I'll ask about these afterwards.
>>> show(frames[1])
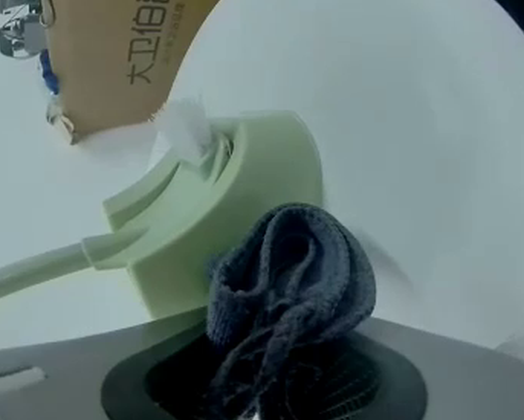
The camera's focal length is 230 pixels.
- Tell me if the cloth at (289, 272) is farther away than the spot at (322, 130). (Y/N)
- N
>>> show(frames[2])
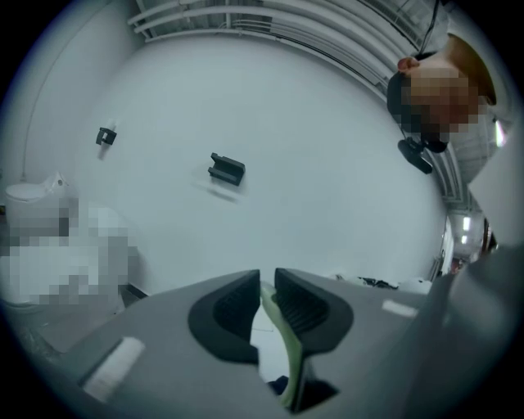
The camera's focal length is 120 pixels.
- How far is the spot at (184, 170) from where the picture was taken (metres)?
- 0.624 metres
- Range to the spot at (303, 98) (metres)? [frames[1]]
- 0.123 metres
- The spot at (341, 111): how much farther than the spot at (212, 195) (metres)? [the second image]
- 0.119 metres
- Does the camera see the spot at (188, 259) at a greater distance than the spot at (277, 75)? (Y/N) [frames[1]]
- N
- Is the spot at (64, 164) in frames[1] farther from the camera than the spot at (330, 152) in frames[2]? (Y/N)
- N
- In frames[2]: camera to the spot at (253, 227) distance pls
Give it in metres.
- 0.667 metres
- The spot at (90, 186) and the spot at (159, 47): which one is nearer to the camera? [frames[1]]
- the spot at (159, 47)
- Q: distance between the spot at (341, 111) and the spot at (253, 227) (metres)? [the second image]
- 1.163 metres
